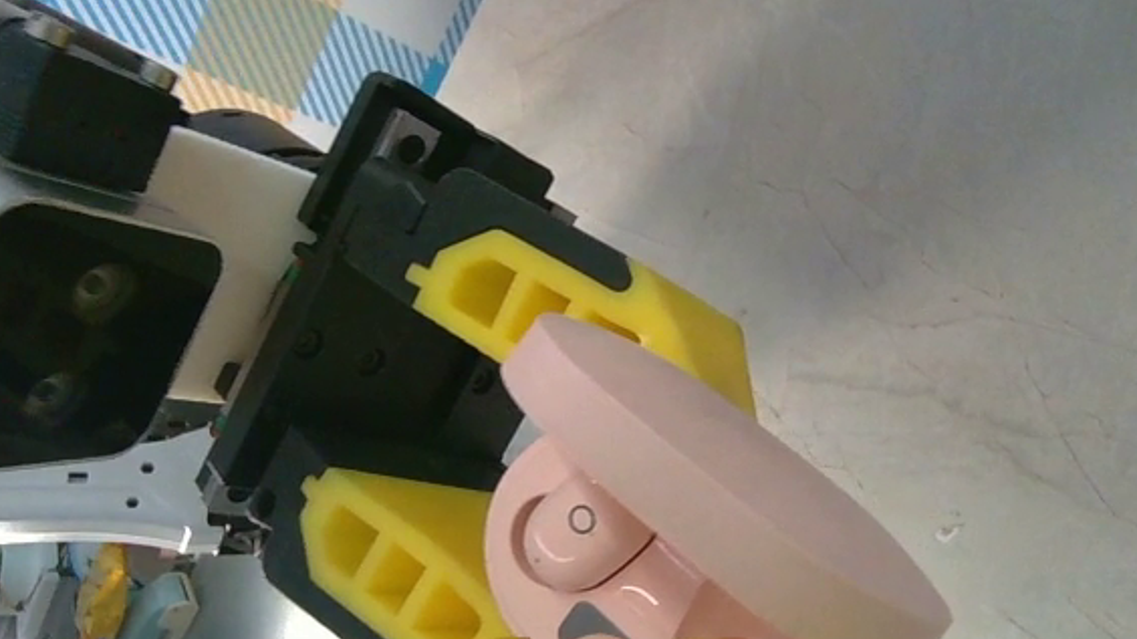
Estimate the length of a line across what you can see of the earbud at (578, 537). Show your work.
Actual span ≈ 1.5 cm
Opposite edges: (541, 500), (613, 573)
Apparent span = sqrt((613 - 541)^2 + (573 - 500)^2) = 103 px
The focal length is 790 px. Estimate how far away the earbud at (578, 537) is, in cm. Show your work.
Depth = focal length * actual span / apparent span = 790 * 1.5 / 103 = 11.5 cm
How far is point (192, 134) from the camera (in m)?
0.136
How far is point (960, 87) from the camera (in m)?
0.317
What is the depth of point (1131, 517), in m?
0.252
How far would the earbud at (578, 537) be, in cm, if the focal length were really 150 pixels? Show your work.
Depth = focal length * actual span / apparent span = 150 * 1.5 / 103 = 2.2 cm
